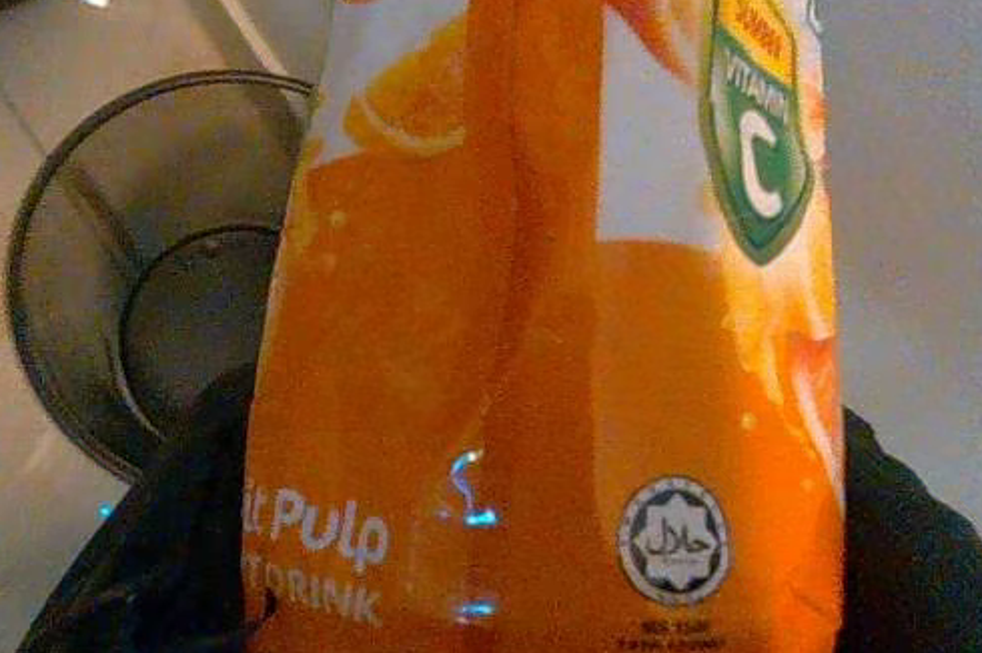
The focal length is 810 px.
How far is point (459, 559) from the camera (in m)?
0.057
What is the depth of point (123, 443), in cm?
48.4
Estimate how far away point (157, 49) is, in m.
0.683
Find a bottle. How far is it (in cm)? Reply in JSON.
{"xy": [542, 501], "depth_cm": 5.7}
